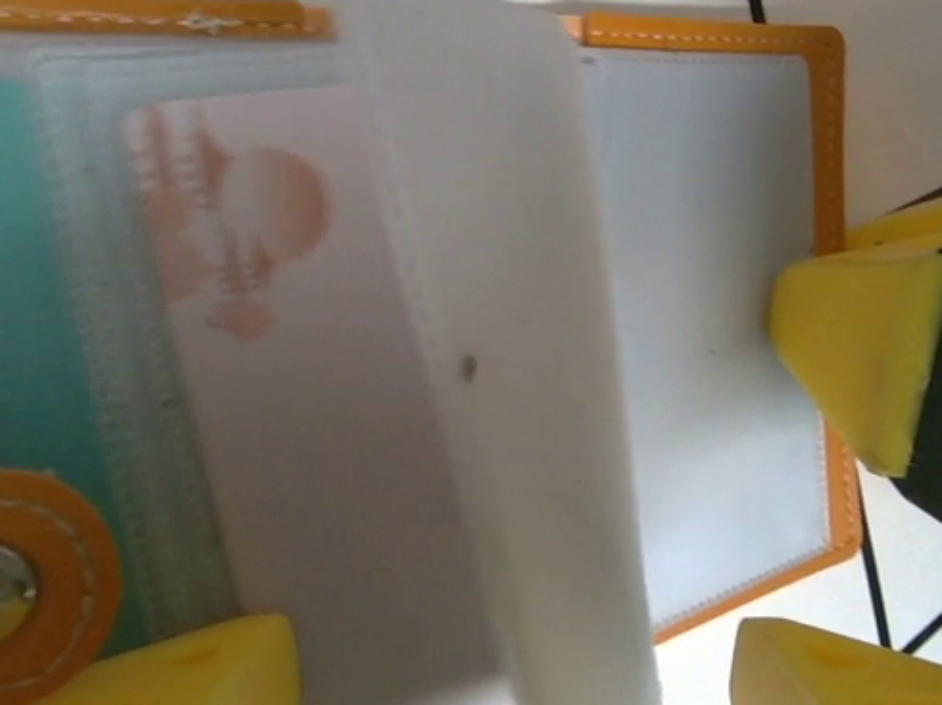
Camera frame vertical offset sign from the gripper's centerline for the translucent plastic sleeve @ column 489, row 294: Up
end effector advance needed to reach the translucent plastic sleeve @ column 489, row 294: 3cm
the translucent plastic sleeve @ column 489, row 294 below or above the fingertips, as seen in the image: Above
